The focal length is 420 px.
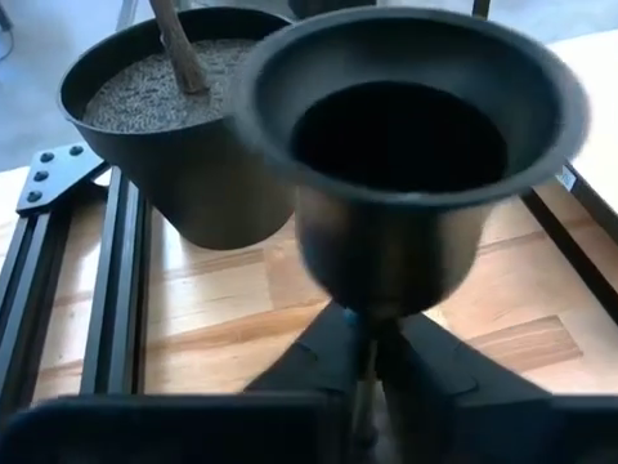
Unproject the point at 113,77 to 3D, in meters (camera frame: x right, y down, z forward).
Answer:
(-0.086, -0.068, 0.187)

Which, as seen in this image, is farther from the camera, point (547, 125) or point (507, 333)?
point (507, 333)

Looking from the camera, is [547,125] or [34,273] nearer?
[547,125]

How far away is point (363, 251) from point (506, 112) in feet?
0.122

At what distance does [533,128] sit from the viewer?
67 millimetres

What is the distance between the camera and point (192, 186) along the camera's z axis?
17.7cm

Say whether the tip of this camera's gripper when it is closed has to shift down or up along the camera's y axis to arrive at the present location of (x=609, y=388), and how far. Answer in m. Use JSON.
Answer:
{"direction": "down", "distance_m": 0.041}

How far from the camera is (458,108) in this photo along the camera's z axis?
0.079 m

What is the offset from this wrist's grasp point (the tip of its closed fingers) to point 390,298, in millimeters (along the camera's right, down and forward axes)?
(-2, -9, -38)

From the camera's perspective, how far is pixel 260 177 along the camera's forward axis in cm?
19.8

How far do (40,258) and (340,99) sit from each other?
19.3cm

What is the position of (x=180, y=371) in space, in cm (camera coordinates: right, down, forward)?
(-5.7, 6.3, 18.8)

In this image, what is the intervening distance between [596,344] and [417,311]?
142mm

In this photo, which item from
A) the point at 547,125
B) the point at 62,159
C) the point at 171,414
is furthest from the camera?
the point at 62,159

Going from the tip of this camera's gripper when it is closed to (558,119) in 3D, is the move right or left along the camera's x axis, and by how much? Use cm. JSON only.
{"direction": "right", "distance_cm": 2.2}

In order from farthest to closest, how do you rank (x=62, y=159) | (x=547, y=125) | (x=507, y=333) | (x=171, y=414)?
(x=62, y=159) > (x=507, y=333) > (x=547, y=125) > (x=171, y=414)

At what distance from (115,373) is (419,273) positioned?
148 mm

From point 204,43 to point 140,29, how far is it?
28mm

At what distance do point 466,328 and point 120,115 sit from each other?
0.171m

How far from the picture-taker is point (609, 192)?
16.4 centimetres

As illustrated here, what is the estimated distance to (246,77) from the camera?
0.208ft

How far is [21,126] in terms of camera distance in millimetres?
2056

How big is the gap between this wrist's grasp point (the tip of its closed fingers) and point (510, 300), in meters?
0.112

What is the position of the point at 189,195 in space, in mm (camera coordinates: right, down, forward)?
(-51, -16, 183)

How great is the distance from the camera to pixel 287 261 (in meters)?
0.223

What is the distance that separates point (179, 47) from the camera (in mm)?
169
